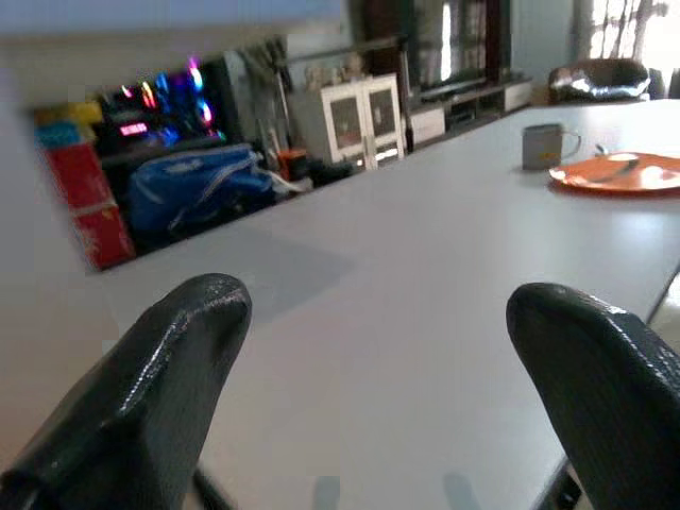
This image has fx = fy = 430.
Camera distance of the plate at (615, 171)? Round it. 76 cm
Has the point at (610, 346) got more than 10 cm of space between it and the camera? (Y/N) N
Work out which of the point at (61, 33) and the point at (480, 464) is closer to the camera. The point at (61, 33)
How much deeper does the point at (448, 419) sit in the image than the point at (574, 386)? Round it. 24 cm
